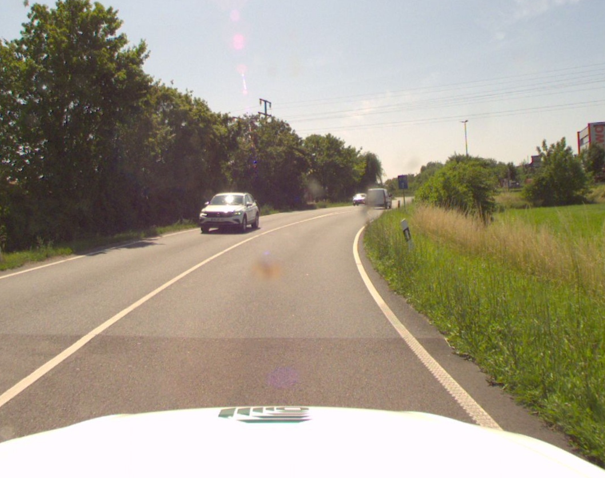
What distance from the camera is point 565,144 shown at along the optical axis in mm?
80684

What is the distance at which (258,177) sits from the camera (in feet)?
151

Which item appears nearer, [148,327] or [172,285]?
[148,327]

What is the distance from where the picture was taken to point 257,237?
66.3 ft

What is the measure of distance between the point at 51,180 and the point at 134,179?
7.25 metres

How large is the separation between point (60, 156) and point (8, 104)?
107 inches

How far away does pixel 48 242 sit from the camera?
1628 cm

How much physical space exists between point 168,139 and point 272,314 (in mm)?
21636

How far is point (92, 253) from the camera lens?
1465cm

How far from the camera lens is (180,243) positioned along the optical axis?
17590mm

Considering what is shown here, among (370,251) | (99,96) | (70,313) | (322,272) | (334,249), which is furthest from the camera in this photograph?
(99,96)

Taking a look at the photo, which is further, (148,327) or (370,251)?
(370,251)

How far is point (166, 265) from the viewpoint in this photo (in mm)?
12309

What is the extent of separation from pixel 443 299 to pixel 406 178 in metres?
29.6

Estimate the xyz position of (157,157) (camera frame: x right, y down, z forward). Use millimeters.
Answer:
(-7518, -4107, 27548)

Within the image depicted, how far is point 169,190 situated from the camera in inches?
1175

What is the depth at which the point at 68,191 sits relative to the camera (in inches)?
775

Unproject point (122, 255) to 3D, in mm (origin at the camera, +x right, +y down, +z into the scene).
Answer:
(-4767, 424, 14197)

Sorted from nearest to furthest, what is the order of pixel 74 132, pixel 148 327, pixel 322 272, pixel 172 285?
pixel 148 327 < pixel 172 285 < pixel 322 272 < pixel 74 132

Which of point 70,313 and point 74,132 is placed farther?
point 74,132

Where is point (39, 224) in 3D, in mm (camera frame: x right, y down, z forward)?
(-8299, -453, 16702)

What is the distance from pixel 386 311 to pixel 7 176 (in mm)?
12850

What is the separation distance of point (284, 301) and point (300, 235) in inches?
502
